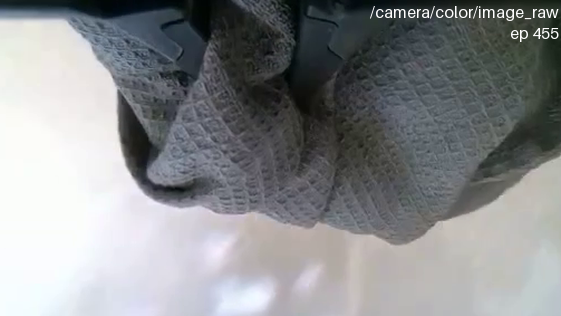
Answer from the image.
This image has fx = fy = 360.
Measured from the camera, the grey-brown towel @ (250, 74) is 7.7 centimetres away.
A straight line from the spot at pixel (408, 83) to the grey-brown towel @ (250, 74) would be 3.8 centimetres long.
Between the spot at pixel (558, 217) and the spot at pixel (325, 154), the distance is 22.9 centimetres.
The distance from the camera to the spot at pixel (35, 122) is 18.9 centimetres.
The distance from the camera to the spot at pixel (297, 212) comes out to 10.4 centimetres.
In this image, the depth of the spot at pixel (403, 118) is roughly 9.1 centimetres.
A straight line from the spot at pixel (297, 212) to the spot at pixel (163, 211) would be 13.8 centimetres long.
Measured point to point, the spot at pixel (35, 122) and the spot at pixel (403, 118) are 18.4 centimetres apart.
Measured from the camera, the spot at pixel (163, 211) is 21.9 centimetres away.
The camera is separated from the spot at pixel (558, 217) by 23.2 centimetres.
